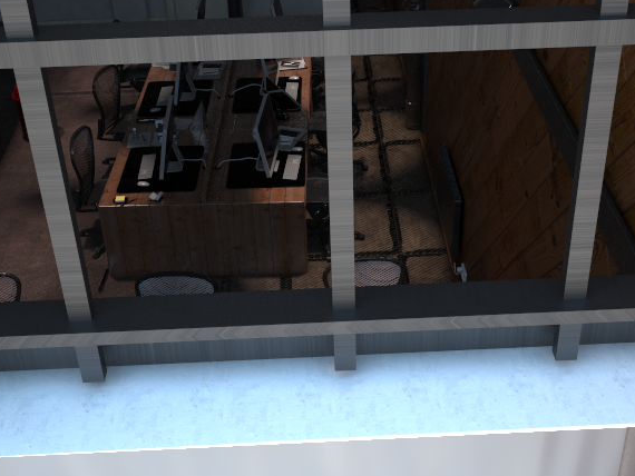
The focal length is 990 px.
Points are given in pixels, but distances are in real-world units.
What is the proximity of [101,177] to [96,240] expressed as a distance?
47.8 inches

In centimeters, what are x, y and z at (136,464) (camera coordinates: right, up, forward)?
(-62, -78, 341)

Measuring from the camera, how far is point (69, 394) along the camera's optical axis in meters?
2.76

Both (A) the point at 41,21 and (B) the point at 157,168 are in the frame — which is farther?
(A) the point at 41,21

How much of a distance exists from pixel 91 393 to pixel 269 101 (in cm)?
628

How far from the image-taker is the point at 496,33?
220 cm

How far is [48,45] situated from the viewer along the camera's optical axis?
2191 mm

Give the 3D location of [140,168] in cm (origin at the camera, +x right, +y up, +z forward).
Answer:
(-157, 62, 886)

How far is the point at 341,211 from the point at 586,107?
645 millimetres

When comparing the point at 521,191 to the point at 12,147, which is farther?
the point at 12,147

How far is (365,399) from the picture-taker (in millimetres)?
2698

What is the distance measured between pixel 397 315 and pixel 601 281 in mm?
584

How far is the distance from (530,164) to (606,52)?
3.40m

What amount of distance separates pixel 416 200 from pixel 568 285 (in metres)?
7.11

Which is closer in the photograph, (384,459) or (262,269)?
(384,459)

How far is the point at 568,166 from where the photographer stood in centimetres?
461

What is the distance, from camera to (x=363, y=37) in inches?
86.6

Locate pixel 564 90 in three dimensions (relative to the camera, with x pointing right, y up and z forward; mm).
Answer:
(1208, 722, 4819)

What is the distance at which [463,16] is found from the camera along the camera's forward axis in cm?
224

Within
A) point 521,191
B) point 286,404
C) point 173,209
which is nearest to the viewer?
point 286,404

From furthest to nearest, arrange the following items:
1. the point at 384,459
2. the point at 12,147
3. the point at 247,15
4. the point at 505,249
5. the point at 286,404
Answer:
1. the point at 247,15
2. the point at 12,147
3. the point at 505,249
4. the point at 384,459
5. the point at 286,404

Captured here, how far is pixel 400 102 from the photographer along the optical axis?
11.6 m

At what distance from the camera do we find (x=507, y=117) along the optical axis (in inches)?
246
